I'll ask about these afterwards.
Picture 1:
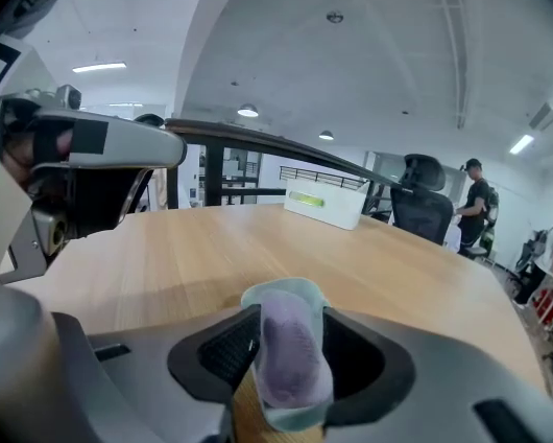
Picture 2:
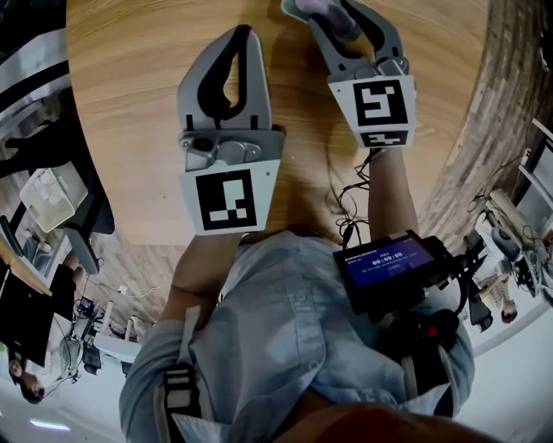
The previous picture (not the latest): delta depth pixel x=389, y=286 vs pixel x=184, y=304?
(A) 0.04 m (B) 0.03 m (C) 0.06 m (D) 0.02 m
C
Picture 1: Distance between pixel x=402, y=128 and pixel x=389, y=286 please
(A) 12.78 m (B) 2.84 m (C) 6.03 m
C
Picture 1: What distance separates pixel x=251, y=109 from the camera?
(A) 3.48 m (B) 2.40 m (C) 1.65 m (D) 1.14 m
A
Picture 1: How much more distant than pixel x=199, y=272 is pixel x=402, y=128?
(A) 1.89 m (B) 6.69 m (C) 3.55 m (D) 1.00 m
C
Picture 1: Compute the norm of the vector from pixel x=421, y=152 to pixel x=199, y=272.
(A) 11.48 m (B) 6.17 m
B
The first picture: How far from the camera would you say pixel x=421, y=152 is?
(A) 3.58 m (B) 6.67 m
A
